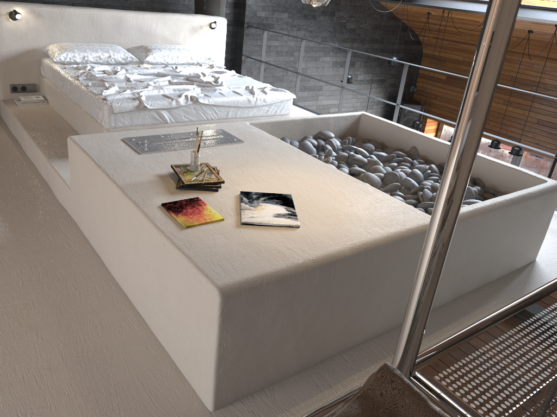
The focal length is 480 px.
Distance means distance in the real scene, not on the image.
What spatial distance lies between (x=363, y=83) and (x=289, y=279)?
8.55 metres

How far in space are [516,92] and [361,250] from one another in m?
8.39

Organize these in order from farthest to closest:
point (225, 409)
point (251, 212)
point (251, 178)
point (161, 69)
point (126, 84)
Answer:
point (161, 69) → point (126, 84) → point (251, 178) → point (251, 212) → point (225, 409)

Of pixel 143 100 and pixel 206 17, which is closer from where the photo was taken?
pixel 143 100

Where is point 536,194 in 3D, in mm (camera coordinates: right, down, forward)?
(1568, -78, 2937)

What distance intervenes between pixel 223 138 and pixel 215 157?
0.36 m

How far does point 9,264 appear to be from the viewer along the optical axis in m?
2.66

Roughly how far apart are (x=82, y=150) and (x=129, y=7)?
472 centimetres

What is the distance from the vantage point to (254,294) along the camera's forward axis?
5.78ft

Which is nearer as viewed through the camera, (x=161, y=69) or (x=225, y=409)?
(x=225, y=409)

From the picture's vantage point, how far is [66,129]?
13.9 feet

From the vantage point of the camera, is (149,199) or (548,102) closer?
(149,199)

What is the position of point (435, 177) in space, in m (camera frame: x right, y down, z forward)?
(1.13, -0.22, 3.45)

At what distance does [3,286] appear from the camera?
2474 millimetres

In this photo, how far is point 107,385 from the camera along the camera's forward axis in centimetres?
197

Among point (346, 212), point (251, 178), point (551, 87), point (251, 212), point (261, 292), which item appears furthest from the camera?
point (551, 87)

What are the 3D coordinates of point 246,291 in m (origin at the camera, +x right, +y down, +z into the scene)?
(-0.11, 0.30, 1.74)

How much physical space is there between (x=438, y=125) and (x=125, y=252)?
991 cm

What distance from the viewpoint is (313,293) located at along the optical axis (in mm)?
1961

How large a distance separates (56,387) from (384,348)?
1.47 metres

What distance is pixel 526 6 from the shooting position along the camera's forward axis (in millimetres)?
6562

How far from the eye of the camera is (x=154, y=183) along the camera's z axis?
242 cm

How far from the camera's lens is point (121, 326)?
230 cm
